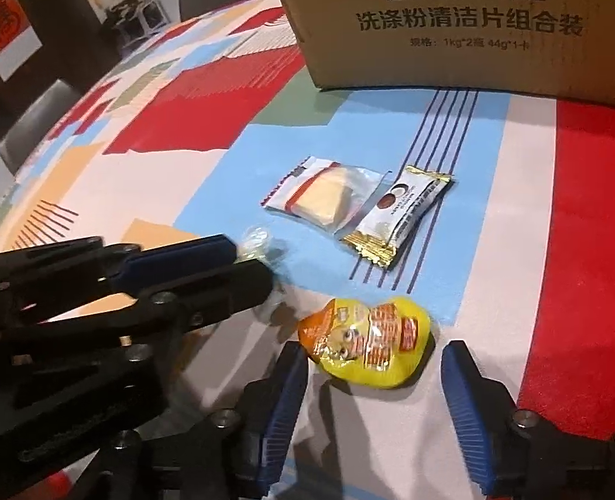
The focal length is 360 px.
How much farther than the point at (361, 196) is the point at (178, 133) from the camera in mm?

146

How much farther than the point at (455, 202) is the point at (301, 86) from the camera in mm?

121

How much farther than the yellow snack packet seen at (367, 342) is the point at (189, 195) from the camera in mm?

126

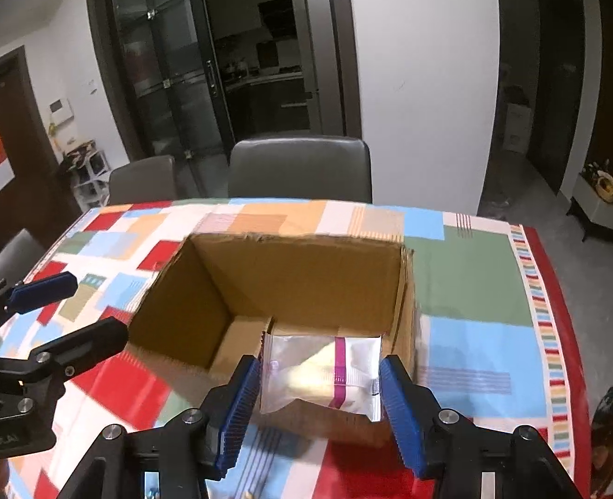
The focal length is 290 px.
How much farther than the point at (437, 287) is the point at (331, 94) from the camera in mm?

882

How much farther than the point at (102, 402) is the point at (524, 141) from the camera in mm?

2077

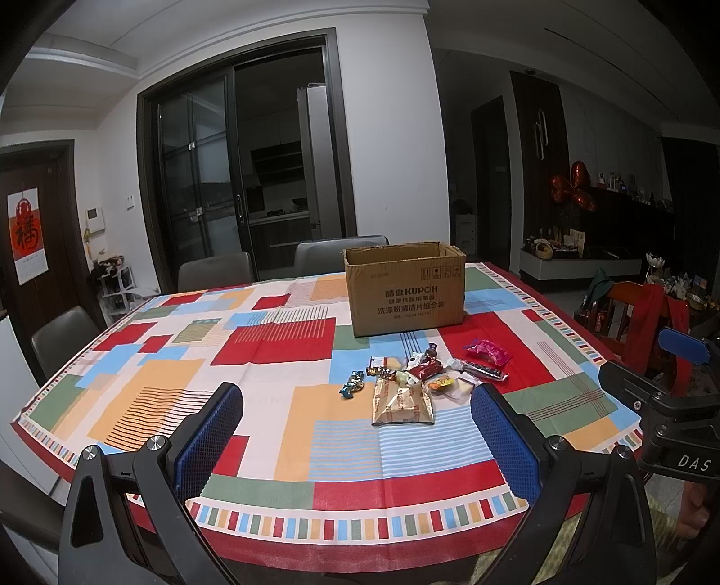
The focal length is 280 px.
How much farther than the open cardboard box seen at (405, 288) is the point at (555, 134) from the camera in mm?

1350

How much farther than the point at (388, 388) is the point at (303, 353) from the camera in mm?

160

